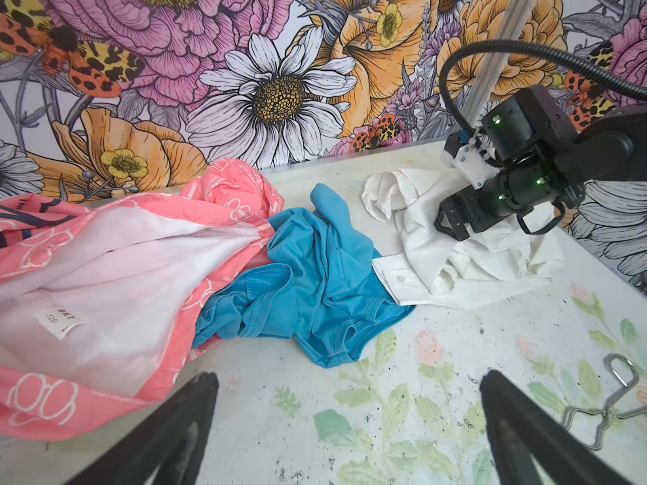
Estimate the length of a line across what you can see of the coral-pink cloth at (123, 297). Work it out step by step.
Actual size ~ 17.1 cm
Edges: (107, 205), (143, 407)
Apparent size = sqrt((143 - 107)**2 + (407 - 205)**2) = 205 px
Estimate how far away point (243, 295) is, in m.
0.292
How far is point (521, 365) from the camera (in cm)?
39.3
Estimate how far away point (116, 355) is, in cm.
22.8
